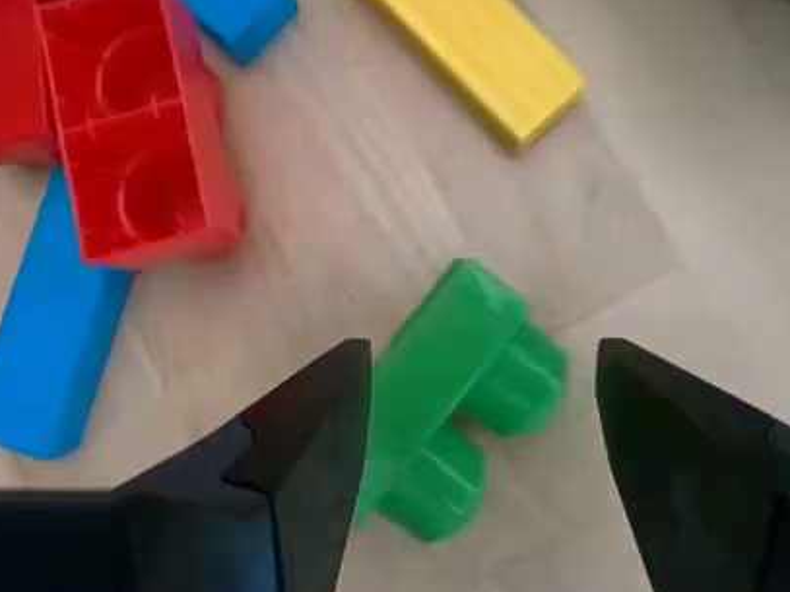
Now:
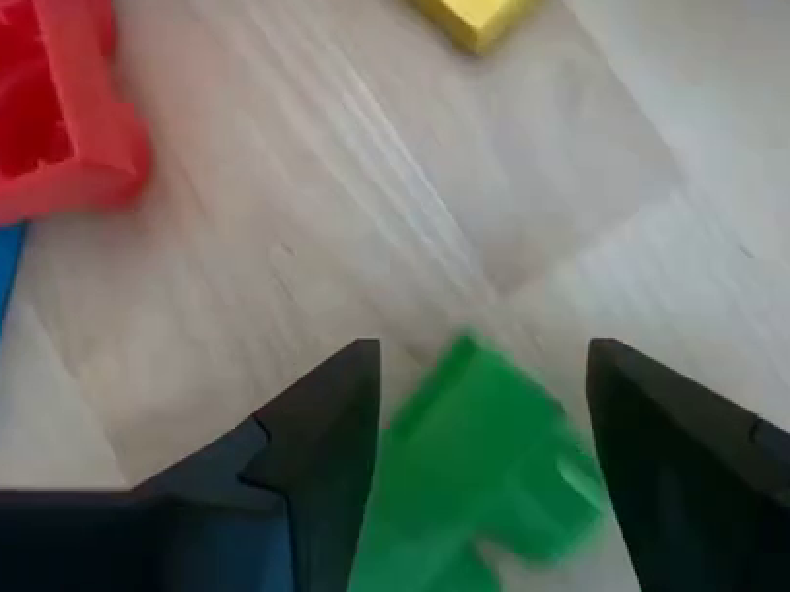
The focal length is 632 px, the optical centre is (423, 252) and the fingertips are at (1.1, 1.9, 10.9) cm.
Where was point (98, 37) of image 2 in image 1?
[220, 128]
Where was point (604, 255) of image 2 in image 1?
[611, 319]
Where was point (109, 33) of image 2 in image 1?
[220, 116]
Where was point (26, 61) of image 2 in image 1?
[160, 142]
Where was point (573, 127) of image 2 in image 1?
[592, 215]
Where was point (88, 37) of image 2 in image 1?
[214, 129]
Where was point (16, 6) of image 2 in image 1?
[169, 108]
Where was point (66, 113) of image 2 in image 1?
[203, 196]
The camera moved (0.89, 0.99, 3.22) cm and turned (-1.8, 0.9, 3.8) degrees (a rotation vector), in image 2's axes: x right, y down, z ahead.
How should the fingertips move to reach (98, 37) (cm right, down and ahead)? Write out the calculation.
In image 1: (220, 128)
Lens distortion: small
Without the rotation = (220, 128) rotated by (1.8, -0.9, -3.8) degrees = (199, 121)
Shift in x = 199 - 98 = 101 px
Pixels from centre = 199 - 423 = -224 px
Depth = (focal length * move right - pixels from centre * move ahead) / shift = (632 * 0.89 - (-224) * 3.22) / 101 = (562.48 - (-721.28)) / 101 = 1283.76 / 101 = 12.7 cm
Right of the camera = (x - centre x) * depth / focal length = (98 - 423) * 12.7 / 632 = -6.5 cm
Down from the camera = (y - centre y) * depth / focal length = (37 - 252) * 12.7 / 632 = -4.3 cm
Offset = (right, down, depth) - fingertips = (-6.5, -4.3, 12.7) - (1.1, 1.9, 10.9) = (-7.6, -6.2, 1.8) cm
Between the fingers? no
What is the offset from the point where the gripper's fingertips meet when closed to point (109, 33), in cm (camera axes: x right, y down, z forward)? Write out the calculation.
In image 1: (220, 116)
Lens distortion: small
Without the rotation = (220, 116) rotated by (1.8, -0.9, -3.8) degrees = (198, 109)
Shift in x = 198 - 109 = 89 px
Pixels from centre = 198 - 423 = -225 px
Depth = (focal length * move right - pixels from centre * move ahead) / shift = (632 * 0.89 - (-225) * 3.22) / 89 = (562.48 - (-724.5)) / 89 = 1286.98 / 89 = 14.5 cm
Right of the camera = (x - centre x) * depth / focal length = (109 - 423) * 14.5 / 632 = -7.2 cm
Down from the camera = (y - centre y) * depth / focal length = (33 - 252) * 14.5 / 632 = -5.0 cm
Offset = (right, down, depth) - fingertips = (-7.2, -5.0, 14.5) - (1.1, 1.9, 10.9) = (-8.3, -6.9, 3.6) cm
Between the fingers? no
